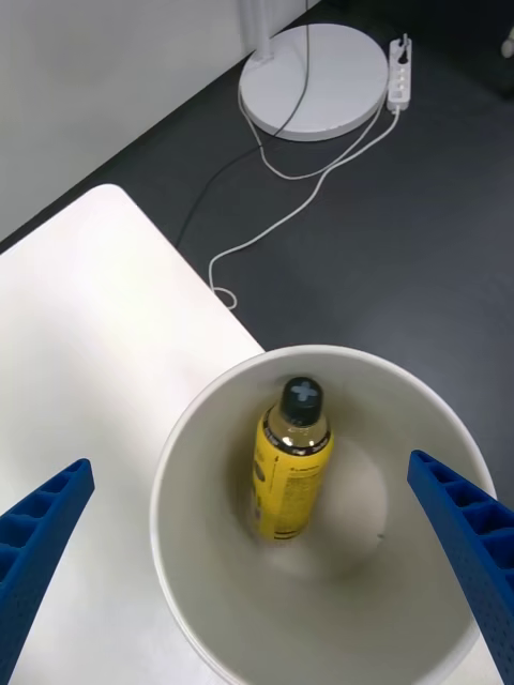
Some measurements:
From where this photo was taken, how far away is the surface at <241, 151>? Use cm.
Around 160.8 cm.
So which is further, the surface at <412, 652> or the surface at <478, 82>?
The surface at <478, 82> is the more distant one.
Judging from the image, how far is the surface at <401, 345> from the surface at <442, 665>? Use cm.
They're about 110.7 cm apart.
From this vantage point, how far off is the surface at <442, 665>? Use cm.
Depth: 21.9 cm.
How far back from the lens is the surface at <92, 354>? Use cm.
Depth: 56.8 cm.
